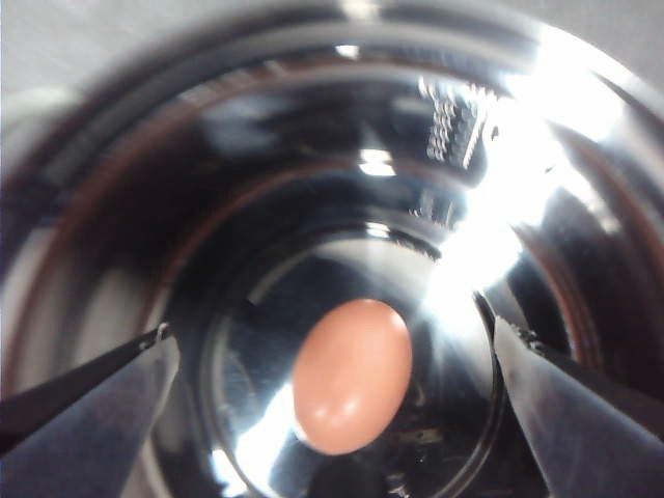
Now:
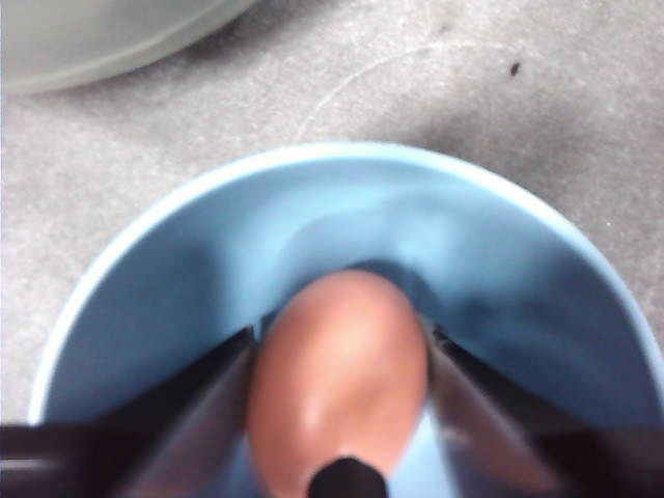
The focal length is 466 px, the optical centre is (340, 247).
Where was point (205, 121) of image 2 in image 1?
out of view
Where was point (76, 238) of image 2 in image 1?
out of view
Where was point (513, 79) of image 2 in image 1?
out of view
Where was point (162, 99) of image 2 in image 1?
out of view
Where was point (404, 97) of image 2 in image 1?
out of view
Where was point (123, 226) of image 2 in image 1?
out of view
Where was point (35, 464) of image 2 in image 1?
on the gripper
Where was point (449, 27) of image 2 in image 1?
out of view
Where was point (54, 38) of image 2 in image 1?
out of view
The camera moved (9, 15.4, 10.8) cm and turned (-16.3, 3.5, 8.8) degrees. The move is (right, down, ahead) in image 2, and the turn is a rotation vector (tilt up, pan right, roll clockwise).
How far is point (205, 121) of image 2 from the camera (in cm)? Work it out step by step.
In image 1: out of view, so can't triangulate
Depth: about 14.7 cm
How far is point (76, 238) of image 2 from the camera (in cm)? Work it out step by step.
In image 1: out of view, so can't triangulate
Depth: about 15.1 cm
